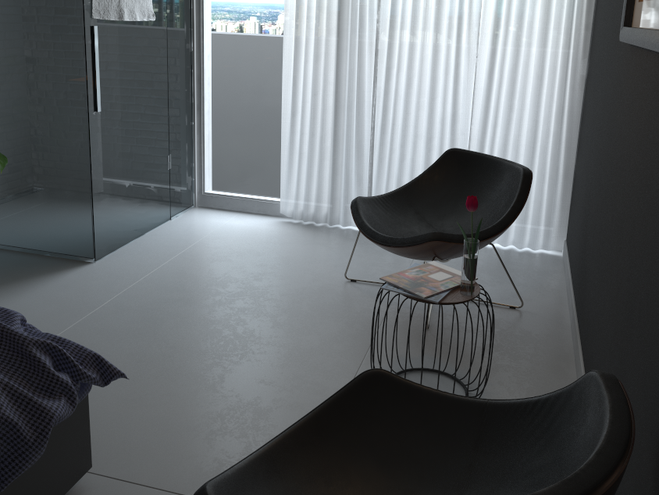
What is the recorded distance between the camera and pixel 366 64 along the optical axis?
13.9 feet

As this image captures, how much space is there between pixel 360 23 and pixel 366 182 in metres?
1.00

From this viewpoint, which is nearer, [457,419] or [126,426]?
[457,419]

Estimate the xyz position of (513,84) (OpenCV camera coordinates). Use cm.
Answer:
(108, -95, 396)

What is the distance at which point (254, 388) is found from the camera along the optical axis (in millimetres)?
2680

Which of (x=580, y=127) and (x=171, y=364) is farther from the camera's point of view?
(x=580, y=127)

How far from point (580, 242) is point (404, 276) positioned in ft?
3.90

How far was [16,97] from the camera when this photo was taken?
12.0 feet

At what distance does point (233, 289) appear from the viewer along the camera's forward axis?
3550mm

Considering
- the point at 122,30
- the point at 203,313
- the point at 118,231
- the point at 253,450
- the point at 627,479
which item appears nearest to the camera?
the point at 627,479

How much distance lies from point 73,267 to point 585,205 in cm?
266

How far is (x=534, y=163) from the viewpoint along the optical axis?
162 inches

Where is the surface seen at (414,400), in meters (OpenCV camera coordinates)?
(0.22, 0.40, 1.86)

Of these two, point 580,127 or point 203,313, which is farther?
point 580,127

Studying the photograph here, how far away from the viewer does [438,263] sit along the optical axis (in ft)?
8.95

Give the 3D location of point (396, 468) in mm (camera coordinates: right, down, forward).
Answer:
(165, 542, 1762)

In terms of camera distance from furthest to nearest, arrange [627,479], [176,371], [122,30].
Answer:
1. [122,30]
2. [176,371]
3. [627,479]

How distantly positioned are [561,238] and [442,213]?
3.18 ft

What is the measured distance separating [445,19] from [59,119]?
2.27 meters

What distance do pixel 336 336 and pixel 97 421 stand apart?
3.53 feet

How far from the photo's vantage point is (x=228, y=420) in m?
2.48

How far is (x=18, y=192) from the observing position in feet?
12.6

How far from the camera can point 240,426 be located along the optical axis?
2.45m
